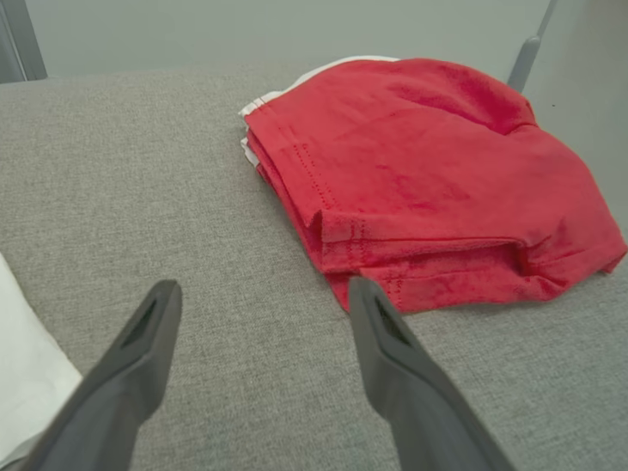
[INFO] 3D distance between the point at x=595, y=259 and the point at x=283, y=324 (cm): 14.0
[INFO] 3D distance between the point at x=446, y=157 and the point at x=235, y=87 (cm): 19.2
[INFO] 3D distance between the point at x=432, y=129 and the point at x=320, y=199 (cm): 6.6
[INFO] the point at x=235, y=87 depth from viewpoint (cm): 33.1
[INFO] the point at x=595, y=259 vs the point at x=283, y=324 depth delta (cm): 3.1
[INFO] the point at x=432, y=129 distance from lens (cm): 21.6
